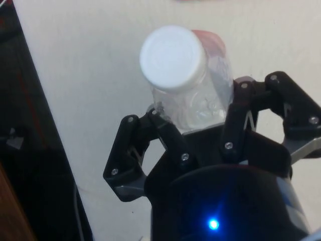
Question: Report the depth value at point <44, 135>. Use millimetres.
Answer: ~1705 millimetres

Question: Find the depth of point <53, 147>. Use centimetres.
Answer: ~173.5 centimetres

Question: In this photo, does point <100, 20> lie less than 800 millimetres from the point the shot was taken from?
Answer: yes

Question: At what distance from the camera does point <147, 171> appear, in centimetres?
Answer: ~67.5 centimetres

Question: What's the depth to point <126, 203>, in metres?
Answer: ~0.739 metres

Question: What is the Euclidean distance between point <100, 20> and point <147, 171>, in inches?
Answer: ~13.0 inches

